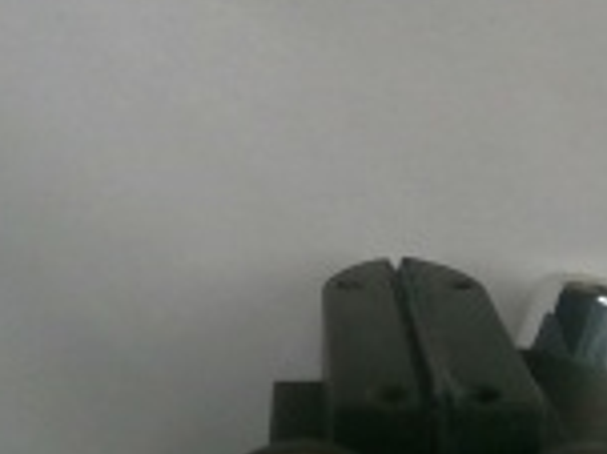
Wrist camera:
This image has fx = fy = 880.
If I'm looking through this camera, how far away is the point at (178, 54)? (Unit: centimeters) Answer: 12.3 centimeters
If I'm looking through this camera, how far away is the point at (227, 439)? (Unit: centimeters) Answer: 11.2 centimeters
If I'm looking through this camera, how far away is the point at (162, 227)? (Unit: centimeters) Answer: 11.9 centimeters
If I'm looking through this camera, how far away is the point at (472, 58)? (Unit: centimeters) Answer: 12.0 centimeters
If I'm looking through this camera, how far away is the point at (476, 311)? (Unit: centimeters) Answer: 8.7 centimeters
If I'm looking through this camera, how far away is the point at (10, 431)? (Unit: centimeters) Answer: 11.5 centimeters
